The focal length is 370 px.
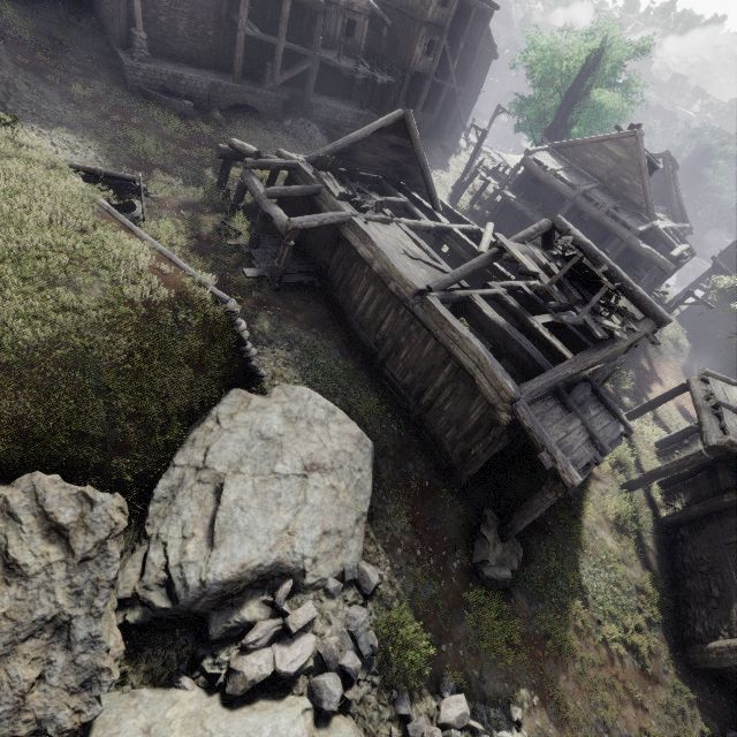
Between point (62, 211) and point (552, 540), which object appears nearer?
point (62, 211)

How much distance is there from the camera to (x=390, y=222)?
15531mm

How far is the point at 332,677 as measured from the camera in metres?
7.20

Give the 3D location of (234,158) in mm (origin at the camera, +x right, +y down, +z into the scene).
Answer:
(-6081, -9526, 16703)

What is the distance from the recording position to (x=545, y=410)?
34.5 ft

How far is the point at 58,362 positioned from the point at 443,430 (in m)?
9.94

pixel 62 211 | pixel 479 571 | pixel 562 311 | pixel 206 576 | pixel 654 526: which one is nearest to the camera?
pixel 206 576

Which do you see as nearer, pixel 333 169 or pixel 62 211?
pixel 62 211

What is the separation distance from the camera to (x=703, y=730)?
9922 mm

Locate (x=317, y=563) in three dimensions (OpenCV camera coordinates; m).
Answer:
(-1.14, 4.33, 8.18)

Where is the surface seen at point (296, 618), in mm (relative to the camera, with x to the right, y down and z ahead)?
(-1441, 5015, 7379)

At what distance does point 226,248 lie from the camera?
49.4 ft

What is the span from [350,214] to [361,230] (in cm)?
94

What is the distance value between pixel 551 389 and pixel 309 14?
27.2 meters

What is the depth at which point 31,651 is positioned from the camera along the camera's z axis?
5.23 metres

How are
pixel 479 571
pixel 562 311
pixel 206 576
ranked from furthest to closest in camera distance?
pixel 562 311 → pixel 479 571 → pixel 206 576

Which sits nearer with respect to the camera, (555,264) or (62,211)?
(62,211)

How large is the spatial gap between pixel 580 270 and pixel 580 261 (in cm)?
121

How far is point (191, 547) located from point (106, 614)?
61.7 inches

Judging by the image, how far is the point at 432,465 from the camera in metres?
12.2

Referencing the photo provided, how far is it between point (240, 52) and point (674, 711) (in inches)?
1281

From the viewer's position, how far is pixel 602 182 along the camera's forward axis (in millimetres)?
23922

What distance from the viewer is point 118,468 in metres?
7.66
